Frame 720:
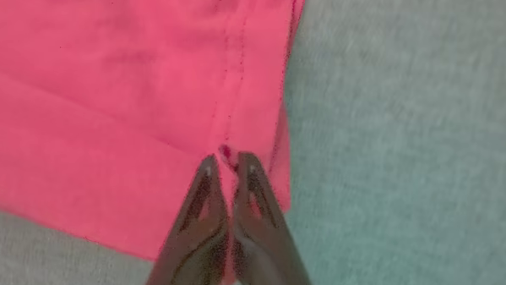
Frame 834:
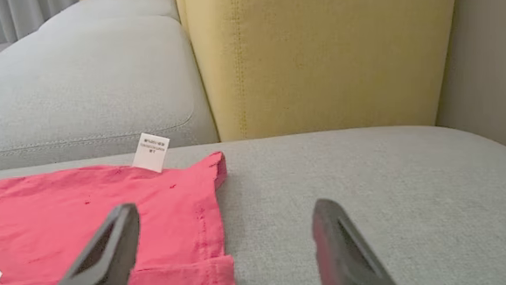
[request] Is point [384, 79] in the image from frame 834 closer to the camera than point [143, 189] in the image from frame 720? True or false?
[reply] false
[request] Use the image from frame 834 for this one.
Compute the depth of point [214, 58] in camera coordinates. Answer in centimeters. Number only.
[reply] 63.0
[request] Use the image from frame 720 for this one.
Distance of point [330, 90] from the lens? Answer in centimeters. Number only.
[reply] 13.9
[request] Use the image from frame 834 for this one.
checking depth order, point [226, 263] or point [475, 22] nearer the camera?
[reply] point [226, 263]
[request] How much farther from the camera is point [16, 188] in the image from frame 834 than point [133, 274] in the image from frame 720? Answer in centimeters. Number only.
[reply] 20.6
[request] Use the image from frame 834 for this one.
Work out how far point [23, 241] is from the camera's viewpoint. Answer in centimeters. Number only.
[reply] 28.7
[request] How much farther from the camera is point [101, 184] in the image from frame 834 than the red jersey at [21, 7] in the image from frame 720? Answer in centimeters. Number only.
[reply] 21.5
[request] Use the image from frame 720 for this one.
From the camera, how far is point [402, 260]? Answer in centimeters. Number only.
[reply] 13.9
